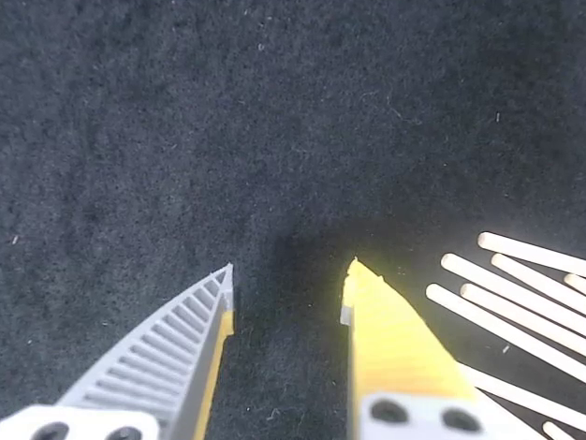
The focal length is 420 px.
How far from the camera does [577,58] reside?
0.460ft

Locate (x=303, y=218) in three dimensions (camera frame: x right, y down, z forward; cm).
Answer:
(0.4, 0.0, 14.1)

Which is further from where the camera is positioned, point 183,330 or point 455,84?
point 455,84

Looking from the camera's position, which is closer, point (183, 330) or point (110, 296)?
point (183, 330)

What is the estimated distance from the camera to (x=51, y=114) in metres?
0.131

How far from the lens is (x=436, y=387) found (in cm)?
8.4

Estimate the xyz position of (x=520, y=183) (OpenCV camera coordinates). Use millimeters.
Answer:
(75, -12, 145)

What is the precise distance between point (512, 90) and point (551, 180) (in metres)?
0.033

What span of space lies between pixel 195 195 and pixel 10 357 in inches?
3.28

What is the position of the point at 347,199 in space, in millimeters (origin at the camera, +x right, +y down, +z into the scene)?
(18, -7, 141)

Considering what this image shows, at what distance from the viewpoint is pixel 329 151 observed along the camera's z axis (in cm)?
13.9

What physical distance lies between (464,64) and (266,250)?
3.45 inches

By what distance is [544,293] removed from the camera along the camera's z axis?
5.79 inches

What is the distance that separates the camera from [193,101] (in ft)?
0.437

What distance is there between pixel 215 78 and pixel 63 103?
1.89 inches

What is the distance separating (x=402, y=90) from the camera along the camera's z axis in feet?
0.451

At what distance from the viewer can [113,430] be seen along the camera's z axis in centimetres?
6.7

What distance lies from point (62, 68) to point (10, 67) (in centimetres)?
1.6

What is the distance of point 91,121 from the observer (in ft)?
0.433

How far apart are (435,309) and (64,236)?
0.126 m
